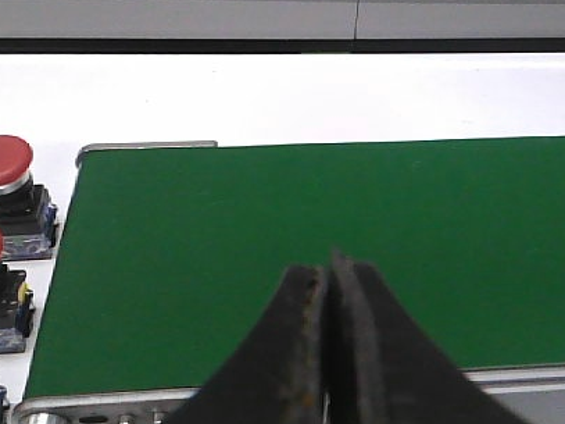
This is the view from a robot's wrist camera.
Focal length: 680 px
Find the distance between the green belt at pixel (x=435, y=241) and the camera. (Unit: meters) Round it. 0.35 m from the camera.
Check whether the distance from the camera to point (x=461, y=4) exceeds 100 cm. no
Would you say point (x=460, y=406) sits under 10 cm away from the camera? yes
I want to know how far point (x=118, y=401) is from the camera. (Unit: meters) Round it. It's about 0.30 m away.
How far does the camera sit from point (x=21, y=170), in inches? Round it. 15 in or so.
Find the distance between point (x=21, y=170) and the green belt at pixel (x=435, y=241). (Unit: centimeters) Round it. Around 23 cm.
